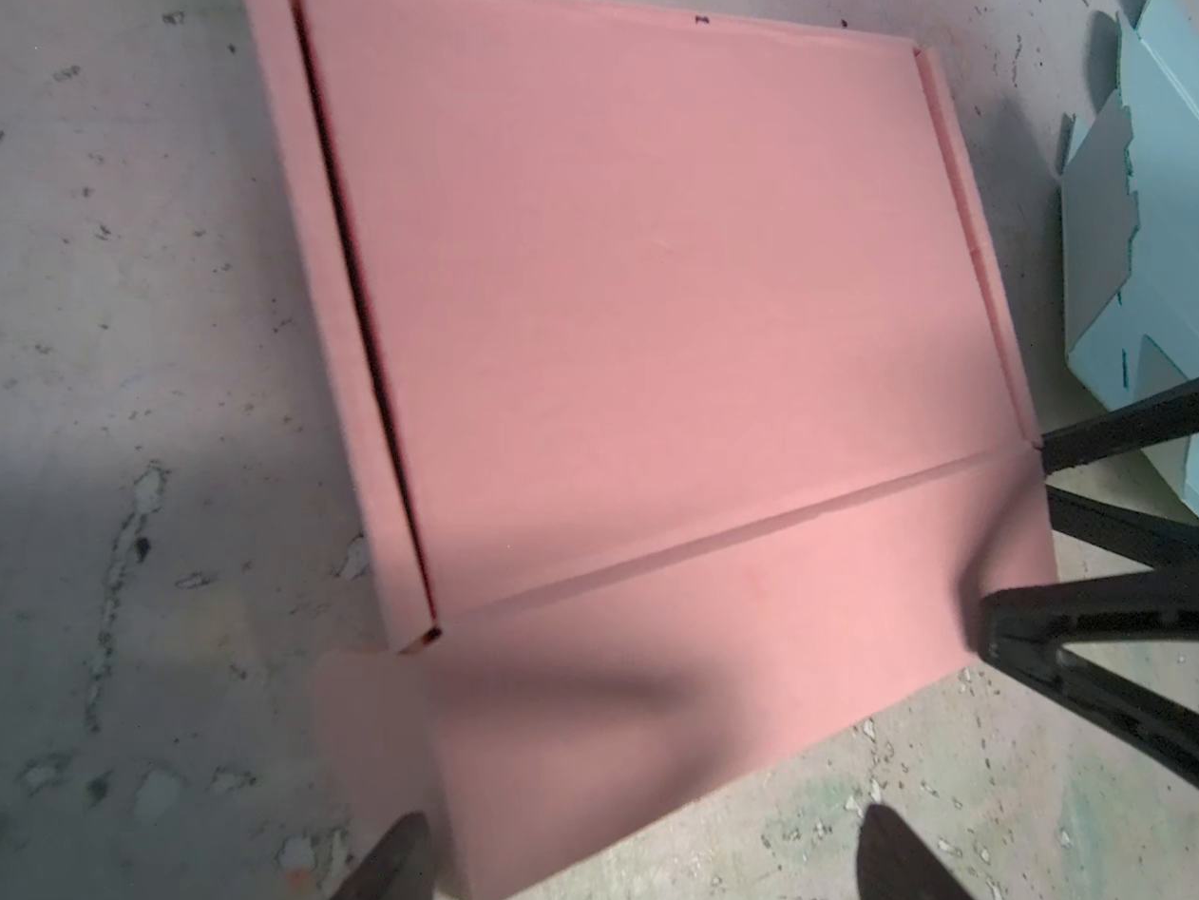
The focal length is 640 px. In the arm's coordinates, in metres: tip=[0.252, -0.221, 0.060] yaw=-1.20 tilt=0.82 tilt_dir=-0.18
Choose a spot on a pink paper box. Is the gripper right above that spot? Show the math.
Pink paper box: at (662, 310)
Going straight down, the gripper lands at: (601, 819)
Gap right in the picture ~ 0.010 m
Gap up in the picture ~ 0.083 m
Picture right, in the arm's axes = (cos(yaw), sin(yaw)) = (cos(-1.20), sin(-1.20)) = (0.362, -0.932)
Picture up, in the arm's axes = (-sin(yaw), cos(yaw)) = (0.932, 0.362)
Move = gap right * picture right + gap up * picture up = 0.010 * (0.362, -0.932) + 0.083 * (0.932, 0.362) = (0.081, 0.021) m
Target = tip + move = (0.252, -0.221) + (0.081, 0.021) = (0.333, -0.200) m
Length of the move = sqrt(0.081**2 + 0.021**2) = 0.084 m
Lined up (within 0.02 m)? 0.084 >= 0.02, so no
